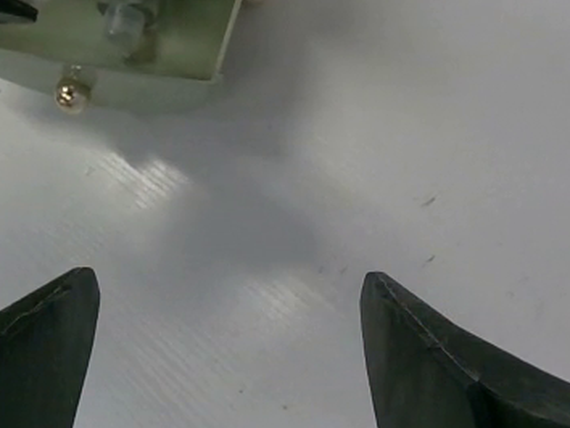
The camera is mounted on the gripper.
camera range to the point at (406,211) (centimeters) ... 39
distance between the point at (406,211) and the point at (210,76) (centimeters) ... 15
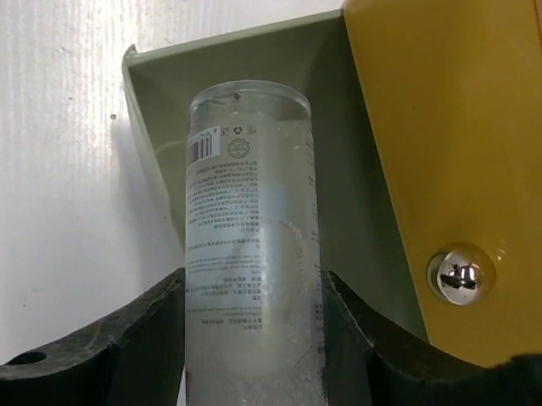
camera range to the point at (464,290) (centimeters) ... 15
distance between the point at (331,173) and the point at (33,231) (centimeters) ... 16
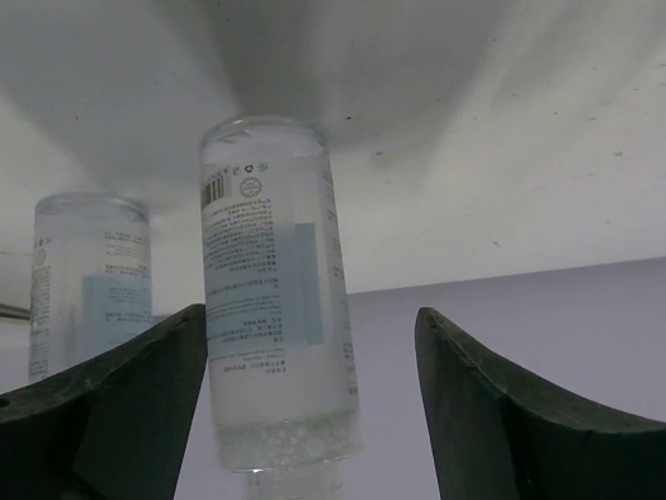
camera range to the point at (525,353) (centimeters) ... 46
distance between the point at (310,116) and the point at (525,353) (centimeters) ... 40
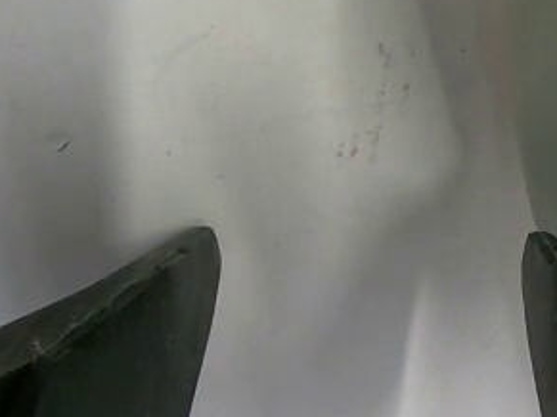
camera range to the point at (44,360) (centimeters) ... 9
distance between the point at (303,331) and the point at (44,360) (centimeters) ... 9
